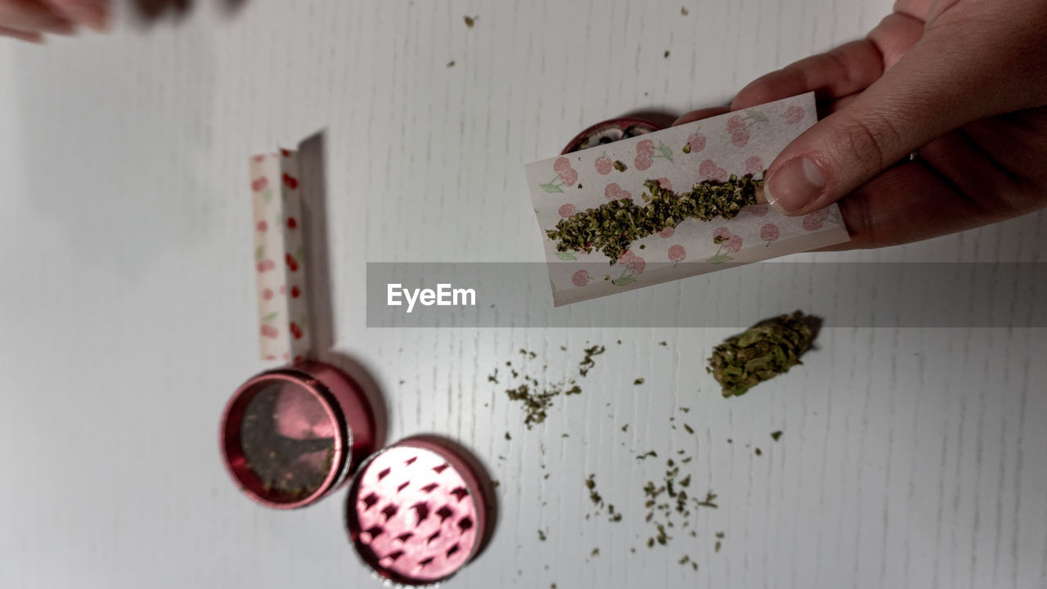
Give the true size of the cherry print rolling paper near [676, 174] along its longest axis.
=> ~8.9 cm
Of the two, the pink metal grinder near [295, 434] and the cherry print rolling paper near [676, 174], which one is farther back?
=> the pink metal grinder
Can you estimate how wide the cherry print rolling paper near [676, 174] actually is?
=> ~4.4 cm
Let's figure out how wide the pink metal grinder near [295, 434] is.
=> ~5.2 cm
